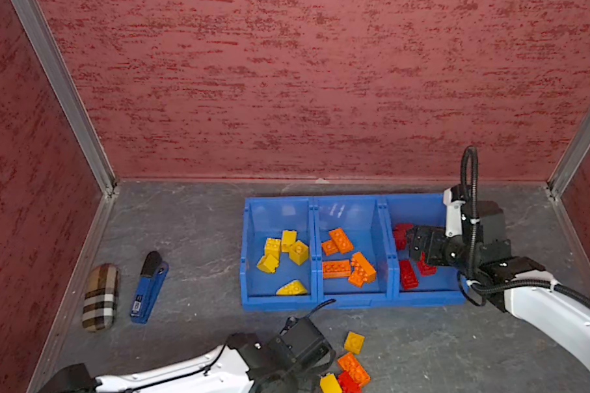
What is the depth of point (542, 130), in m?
1.142
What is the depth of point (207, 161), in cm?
122.8
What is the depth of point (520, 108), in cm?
109.2
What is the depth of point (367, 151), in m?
1.194
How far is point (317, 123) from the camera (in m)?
1.121
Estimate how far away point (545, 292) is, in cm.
60.1
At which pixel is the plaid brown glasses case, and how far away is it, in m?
(102, 284), 1.002 m
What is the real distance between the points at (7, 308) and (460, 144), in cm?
104.1
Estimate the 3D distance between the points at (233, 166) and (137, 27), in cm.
41.0
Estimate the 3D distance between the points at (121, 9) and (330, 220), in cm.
62.9
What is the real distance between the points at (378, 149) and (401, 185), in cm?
12.1
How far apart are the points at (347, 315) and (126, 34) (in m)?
0.736
